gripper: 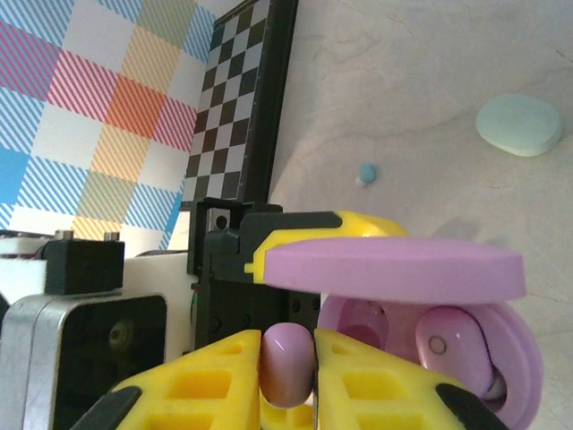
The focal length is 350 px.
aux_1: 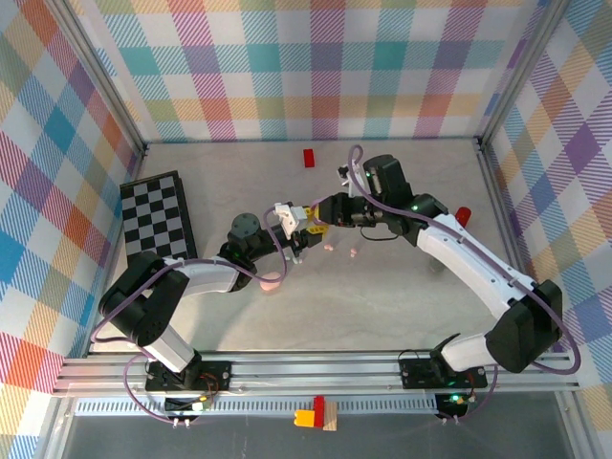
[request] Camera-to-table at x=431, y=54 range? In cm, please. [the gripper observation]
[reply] The table at x=431, y=54 appears at a camera distance of 36.2 centimeters.
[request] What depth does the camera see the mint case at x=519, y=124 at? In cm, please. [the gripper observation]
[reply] The mint case at x=519, y=124 sits 26.9 centimeters from the camera.
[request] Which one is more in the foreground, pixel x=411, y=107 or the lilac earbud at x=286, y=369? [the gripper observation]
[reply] Of the two, pixel x=411, y=107 and the lilac earbud at x=286, y=369, the one nearest the camera is the lilac earbud at x=286, y=369.
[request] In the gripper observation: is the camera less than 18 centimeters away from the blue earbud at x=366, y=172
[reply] Nope
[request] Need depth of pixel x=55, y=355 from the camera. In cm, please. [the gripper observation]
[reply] The distance between the lens and pixel x=55, y=355 is 8.5 centimeters.
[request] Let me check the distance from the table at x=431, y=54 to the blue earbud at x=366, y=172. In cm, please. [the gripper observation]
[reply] Measured in 3D, the distance from the table at x=431, y=54 to the blue earbud at x=366, y=172 is 13.8 centimeters.
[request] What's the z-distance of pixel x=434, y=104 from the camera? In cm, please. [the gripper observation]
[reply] Seen from the camera, pixel x=434, y=104 lies at a depth of 34.9 centimeters.
